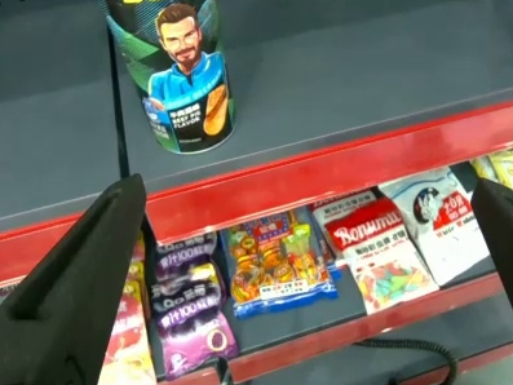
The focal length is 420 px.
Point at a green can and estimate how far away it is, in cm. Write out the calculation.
Position in the image: (171, 60)
Endpoints: (124, 66), (223, 46)
Size in pixels = sqrt((223 - 124)^2 + (66 - 46)^2) = 101 px
Actual size ≈ 6.1 cm
Depth = focal length * actual size / size in pixels = 420 * 6.1 / 101 = 25.4 cm
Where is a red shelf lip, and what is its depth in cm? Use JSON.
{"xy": [293, 182], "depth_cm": 30.9}
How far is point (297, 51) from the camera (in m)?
0.377
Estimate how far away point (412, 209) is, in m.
0.703
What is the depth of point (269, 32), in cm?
39.8
